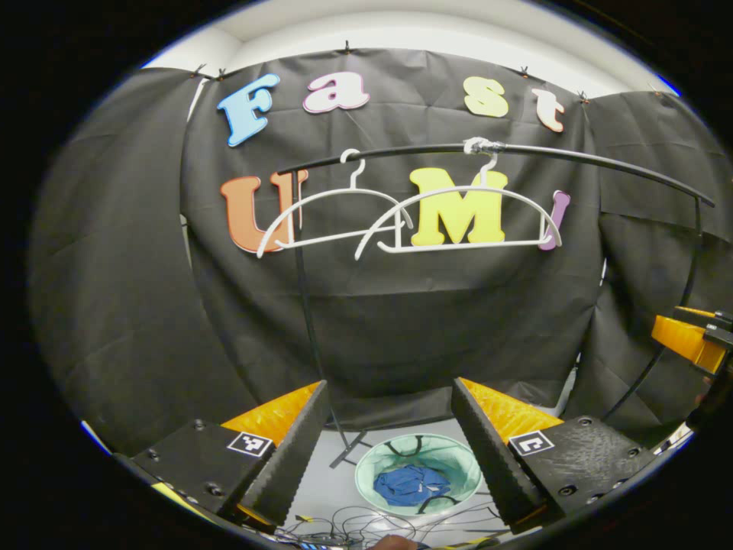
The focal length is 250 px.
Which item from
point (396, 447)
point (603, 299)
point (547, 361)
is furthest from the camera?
point (547, 361)

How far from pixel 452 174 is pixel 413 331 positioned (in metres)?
0.615

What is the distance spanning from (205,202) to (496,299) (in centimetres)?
111.1

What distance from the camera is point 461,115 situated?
587mm

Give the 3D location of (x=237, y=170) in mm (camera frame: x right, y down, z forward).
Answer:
(-434, -385, 654)

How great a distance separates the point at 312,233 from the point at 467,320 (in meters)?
0.639

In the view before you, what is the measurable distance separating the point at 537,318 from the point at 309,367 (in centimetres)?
96.4

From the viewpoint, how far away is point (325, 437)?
0.949m

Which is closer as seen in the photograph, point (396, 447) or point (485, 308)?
point (396, 447)

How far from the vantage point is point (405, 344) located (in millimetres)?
854

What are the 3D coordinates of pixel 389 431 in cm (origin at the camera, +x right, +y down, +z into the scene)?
(8.5, 87.7, 97.3)

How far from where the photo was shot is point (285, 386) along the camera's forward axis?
0.959m

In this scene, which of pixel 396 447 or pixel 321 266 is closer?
pixel 396 447

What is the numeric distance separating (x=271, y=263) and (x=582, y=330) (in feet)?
4.320

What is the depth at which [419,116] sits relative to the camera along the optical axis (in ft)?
1.973

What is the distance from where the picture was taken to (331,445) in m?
0.892

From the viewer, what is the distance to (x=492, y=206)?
67.9 centimetres

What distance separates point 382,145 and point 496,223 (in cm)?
46.0

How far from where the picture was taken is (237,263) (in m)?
0.749

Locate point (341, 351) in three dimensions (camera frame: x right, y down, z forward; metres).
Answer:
(-0.097, 0.322, 0.861)

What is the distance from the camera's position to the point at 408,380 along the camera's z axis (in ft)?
3.034

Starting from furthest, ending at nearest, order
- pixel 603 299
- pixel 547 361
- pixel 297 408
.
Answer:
pixel 547 361 → pixel 603 299 → pixel 297 408

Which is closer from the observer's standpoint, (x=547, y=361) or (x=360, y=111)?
(x=360, y=111)
